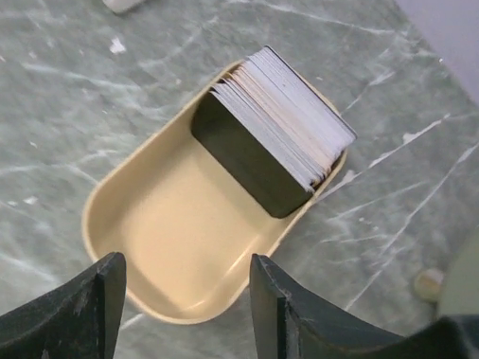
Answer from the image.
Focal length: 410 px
if the hand moves 22 cm straight ahead, does it still fall short of the beige tray near x=170, y=212
Return a boolean.
false
For the next grasp on the beige tray near x=170, y=212, shift left or shift right?
left
